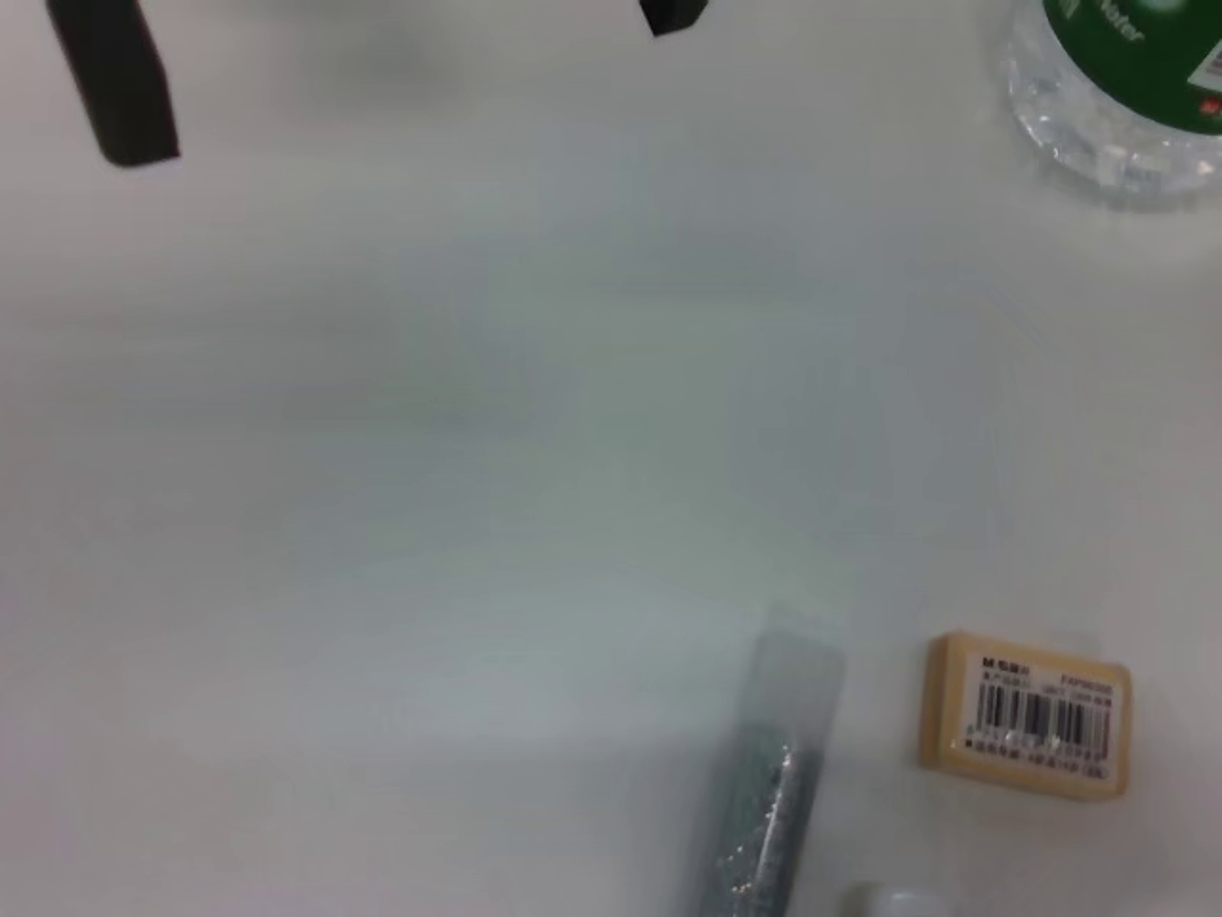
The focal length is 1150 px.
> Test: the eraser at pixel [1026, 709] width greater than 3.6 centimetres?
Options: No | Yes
No
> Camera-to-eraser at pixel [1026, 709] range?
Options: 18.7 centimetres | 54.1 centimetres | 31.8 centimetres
18.7 centimetres
